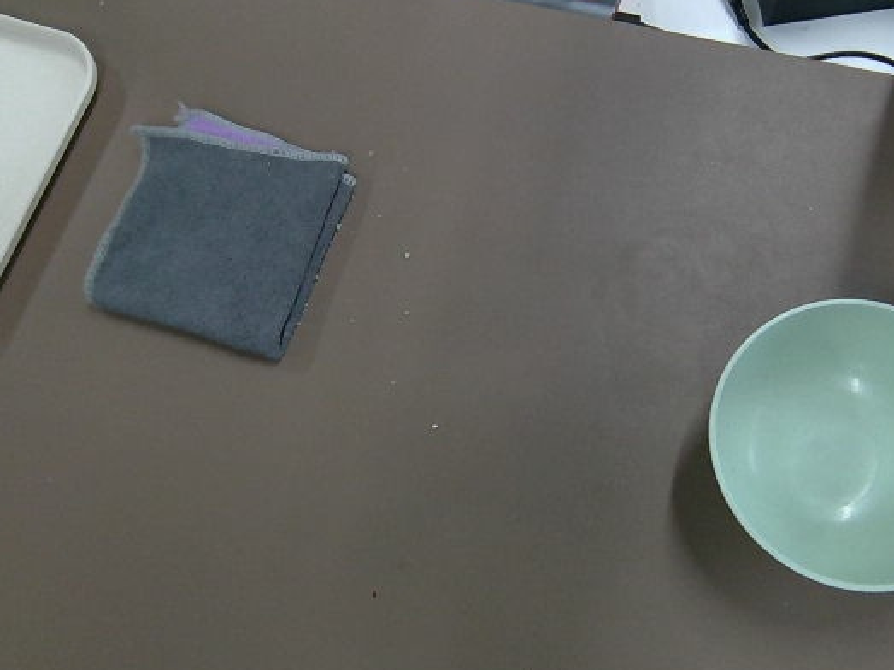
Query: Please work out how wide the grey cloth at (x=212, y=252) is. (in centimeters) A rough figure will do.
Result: Best guess: 13 cm.
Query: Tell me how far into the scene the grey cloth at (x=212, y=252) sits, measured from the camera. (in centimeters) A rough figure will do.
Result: Roughly 45 cm.
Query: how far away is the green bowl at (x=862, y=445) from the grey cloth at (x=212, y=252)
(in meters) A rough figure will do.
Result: approx 0.37 m
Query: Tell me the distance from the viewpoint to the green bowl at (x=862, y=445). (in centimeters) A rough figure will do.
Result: 40 cm, roughly.
